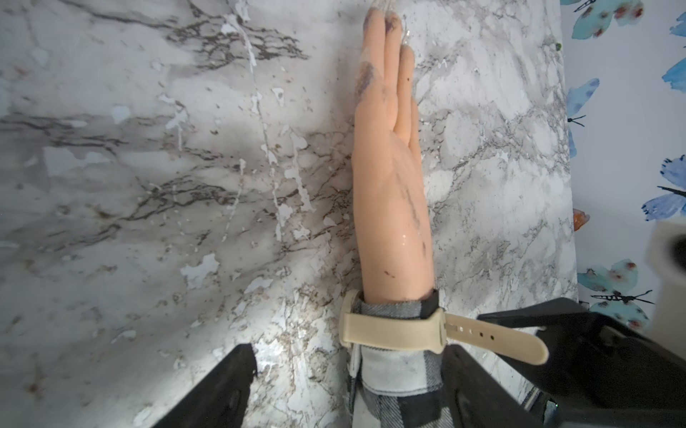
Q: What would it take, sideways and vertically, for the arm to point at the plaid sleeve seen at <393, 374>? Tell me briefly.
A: 0.026 m right and 0.042 m down in the gripper frame.
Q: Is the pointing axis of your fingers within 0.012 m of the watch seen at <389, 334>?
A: no
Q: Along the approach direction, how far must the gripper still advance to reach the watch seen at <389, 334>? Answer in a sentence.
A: The watch seen at <389, 334> is 0.024 m ahead.
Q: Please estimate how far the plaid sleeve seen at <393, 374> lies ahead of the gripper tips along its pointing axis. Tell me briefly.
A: Close to 0.018 m.
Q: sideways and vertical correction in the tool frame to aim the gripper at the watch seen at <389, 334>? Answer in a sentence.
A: Aligning the claw with the watch seen at <389, 334> in the gripper's frame takes 0.023 m right and 0.020 m down.
